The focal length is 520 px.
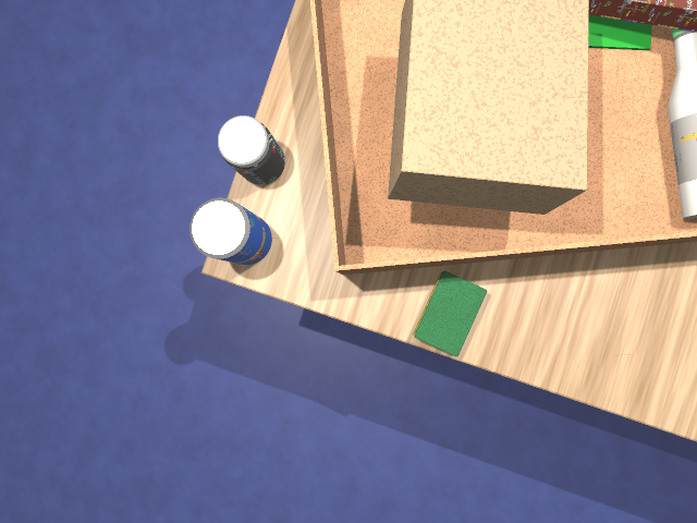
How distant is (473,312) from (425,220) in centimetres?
13.0

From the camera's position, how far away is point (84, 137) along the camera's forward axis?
4.781 ft

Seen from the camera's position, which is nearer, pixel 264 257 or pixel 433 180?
pixel 433 180

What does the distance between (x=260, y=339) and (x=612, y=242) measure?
1019 millimetres

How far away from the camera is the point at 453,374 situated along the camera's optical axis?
1.352 metres

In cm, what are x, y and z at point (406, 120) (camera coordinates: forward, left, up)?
(47.5, -5.3, 12.8)

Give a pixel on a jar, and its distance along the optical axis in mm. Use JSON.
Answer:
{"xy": [251, 149], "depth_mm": 580}

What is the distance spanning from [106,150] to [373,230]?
108.7cm

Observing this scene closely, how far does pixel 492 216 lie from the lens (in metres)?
0.658

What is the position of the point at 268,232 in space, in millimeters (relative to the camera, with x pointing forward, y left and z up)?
(655, 100, 36)

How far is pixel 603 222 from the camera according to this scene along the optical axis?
0.649m

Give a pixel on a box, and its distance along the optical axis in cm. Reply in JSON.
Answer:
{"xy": [491, 104], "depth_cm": 48.3}

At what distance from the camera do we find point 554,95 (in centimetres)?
48.9

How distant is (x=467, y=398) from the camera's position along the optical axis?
134.6 cm

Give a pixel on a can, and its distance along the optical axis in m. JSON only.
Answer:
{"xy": [230, 232], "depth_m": 0.557}

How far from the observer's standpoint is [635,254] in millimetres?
647

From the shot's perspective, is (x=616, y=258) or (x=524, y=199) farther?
(x=616, y=258)

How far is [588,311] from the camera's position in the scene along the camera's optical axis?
64.6cm

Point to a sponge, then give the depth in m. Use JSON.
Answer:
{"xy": [450, 313], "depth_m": 0.626}

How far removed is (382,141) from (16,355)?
4.211 ft

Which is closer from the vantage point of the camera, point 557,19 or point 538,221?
point 557,19
